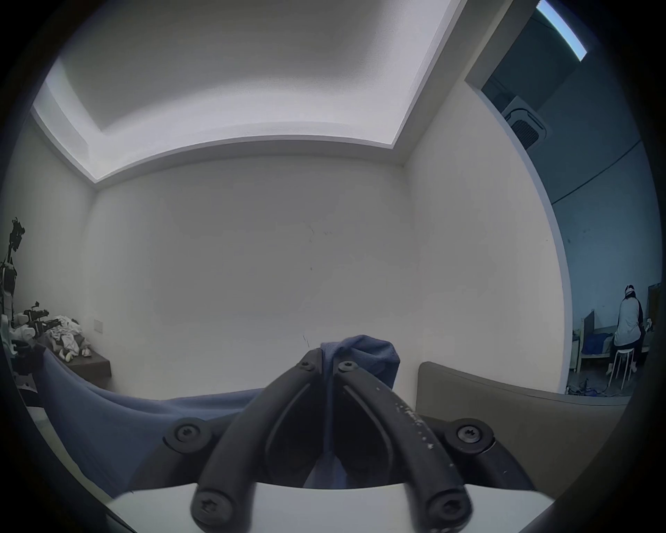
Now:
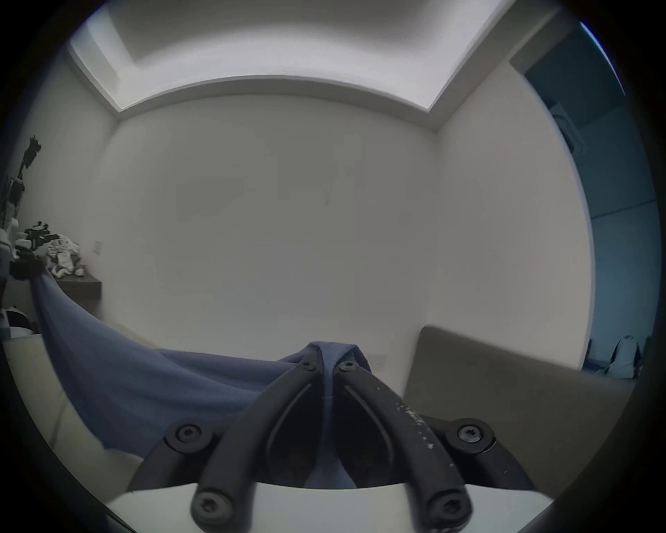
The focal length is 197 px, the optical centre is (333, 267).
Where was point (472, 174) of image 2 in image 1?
[443, 213]
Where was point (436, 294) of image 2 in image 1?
[427, 330]
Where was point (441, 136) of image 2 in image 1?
[408, 171]
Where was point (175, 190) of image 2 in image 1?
[164, 271]
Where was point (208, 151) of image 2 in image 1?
[188, 228]
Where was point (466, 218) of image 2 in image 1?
[443, 258]
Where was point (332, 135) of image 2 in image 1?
[304, 196]
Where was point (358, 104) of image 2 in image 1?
[323, 154]
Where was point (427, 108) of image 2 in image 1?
[390, 145]
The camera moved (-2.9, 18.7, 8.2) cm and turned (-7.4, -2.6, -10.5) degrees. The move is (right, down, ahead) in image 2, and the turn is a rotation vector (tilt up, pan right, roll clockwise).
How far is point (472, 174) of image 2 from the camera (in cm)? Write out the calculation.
Same point in image 1: (443, 213)
Lens distortion: too large to triangulate
Depth ~ 76.0 cm
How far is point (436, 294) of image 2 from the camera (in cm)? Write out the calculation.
Same point in image 1: (427, 330)
Lens distortion: too large to triangulate
Depth ~ 97.4 cm
